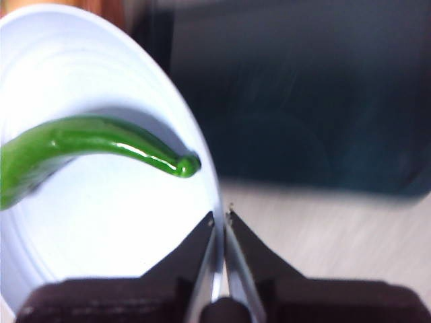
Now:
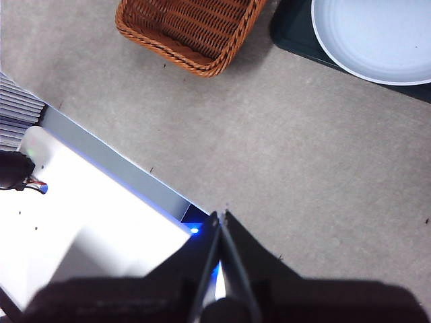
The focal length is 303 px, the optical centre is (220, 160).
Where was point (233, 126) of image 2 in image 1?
hidden
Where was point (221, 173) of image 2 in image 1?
out of view
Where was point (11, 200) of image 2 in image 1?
out of view
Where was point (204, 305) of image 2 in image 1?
on the gripper
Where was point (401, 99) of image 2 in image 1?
[302, 205]
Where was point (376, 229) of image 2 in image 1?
out of view
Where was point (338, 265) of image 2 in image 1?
out of view
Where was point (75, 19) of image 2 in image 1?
out of view
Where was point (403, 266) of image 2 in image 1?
out of view
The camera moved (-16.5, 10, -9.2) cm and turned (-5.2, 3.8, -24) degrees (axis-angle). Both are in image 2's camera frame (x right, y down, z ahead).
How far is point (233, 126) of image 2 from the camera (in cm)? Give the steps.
Match in image 1: hidden, so can't triangulate
Depth by eye ≈ 40.4 cm
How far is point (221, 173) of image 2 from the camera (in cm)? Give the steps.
Match in image 1: out of view, so can't triangulate
Depth by eye ≈ 40.4 cm
